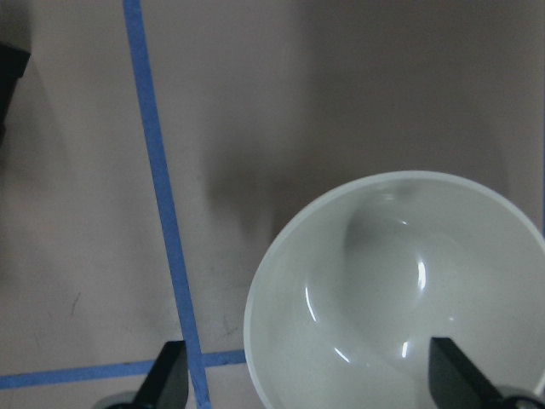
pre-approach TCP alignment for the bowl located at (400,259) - 65 mm to the right, then 14 mm up
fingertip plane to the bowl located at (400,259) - 89 mm
